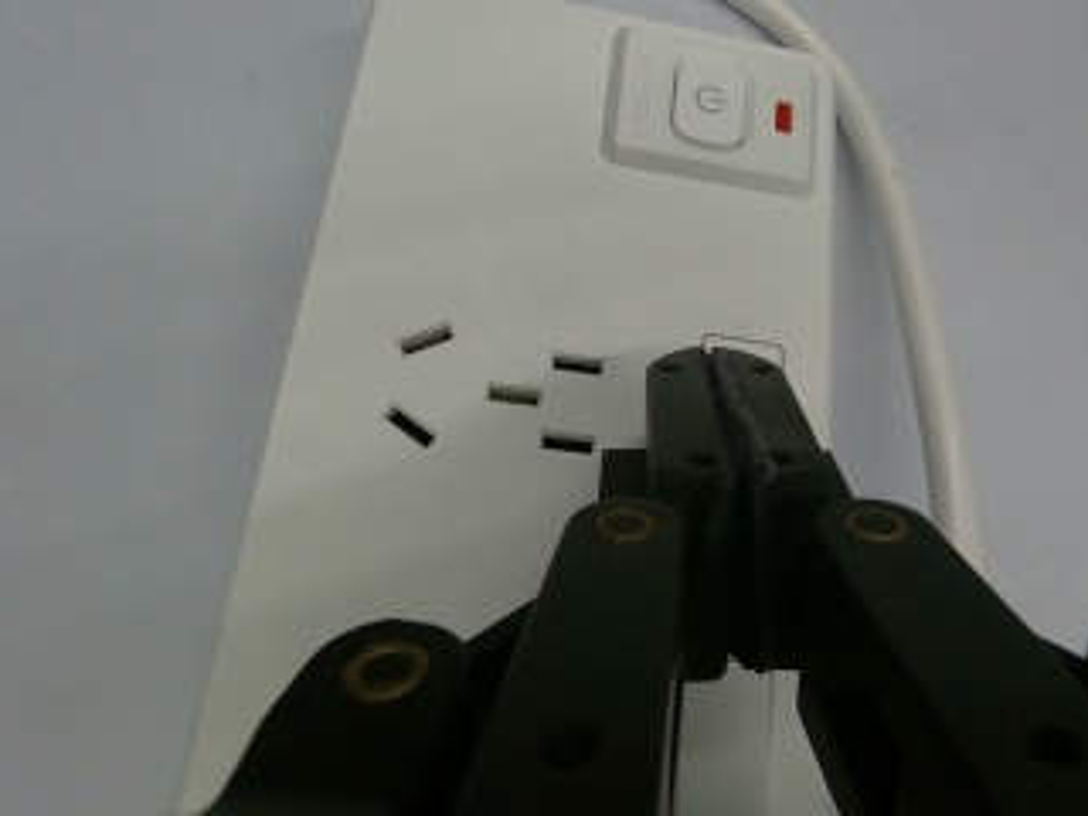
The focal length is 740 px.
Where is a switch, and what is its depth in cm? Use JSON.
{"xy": [708, 100], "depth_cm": 13.1}
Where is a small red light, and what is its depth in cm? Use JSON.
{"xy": [787, 113], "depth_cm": 13.4}
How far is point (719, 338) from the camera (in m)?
0.12
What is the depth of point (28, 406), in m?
0.12
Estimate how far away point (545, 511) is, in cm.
10.9
